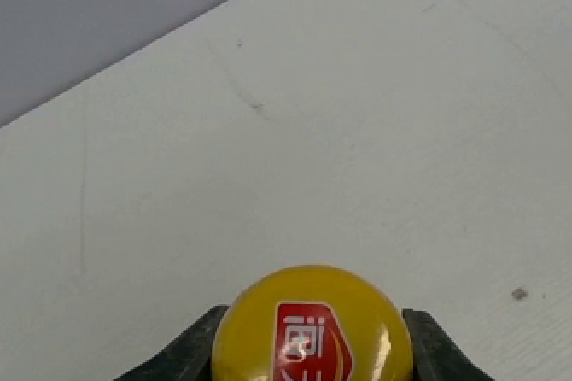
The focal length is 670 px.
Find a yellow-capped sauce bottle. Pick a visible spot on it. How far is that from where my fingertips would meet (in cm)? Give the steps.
Where the fingertips would meet: pixel (321, 324), depth ~ 14.9 cm
Yellow-capped sauce bottle: pixel (311, 357), depth ~ 10.5 cm
Ahead = object depth - fingertip depth = 10.5 - 14.9 = -4.4 cm
Right of the fingertips ~ 0.0 cm
Down from the fingertips ~ 0.0 cm
Straight-line distance = sqrt(ahead**2 + right**2 + down**2) = sqrt((-4.4)**2 + 0.0**2 + 0.0**2) = 4.4 cm
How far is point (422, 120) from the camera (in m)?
0.33
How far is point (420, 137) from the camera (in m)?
0.33
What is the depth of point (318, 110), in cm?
34.1
